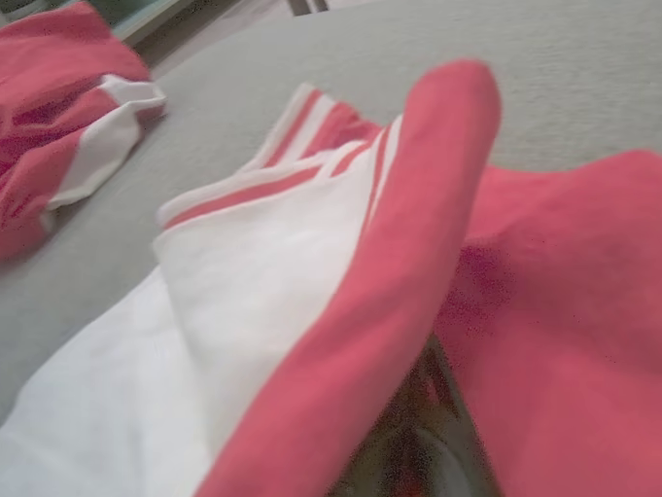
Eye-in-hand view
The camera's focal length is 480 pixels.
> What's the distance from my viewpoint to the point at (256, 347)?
10.5cm or so.
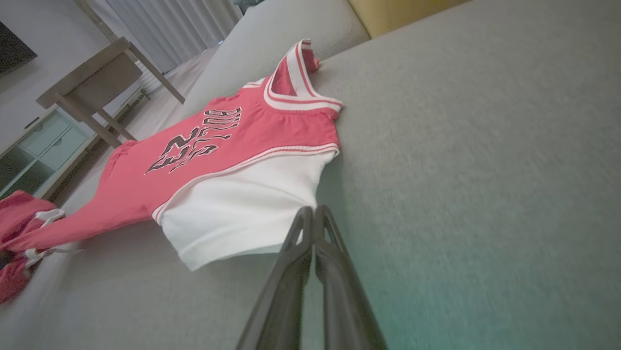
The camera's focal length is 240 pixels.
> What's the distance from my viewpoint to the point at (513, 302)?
11.1cm or so.
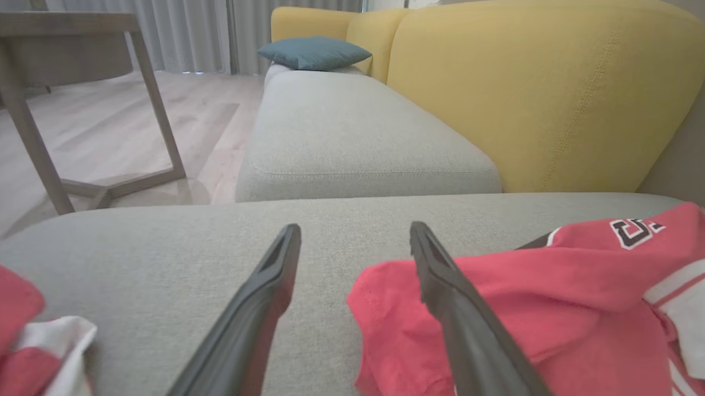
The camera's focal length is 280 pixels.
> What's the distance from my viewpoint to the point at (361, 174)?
52.7cm or so.
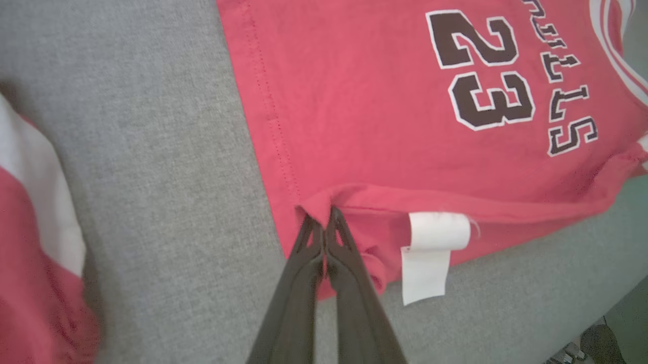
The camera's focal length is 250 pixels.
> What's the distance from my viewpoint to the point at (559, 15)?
22.0cm or so.
